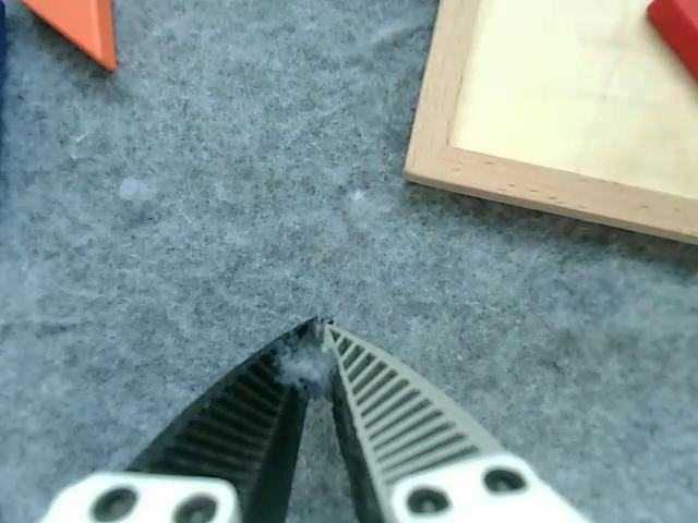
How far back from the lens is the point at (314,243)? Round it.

The depth is 5 inches.

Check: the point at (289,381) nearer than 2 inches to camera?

no

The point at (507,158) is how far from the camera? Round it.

Depth: 5 inches.

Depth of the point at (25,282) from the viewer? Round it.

5 inches or so.

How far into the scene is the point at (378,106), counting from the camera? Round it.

That's 5 inches.

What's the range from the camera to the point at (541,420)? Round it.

I'd estimate 5 inches.

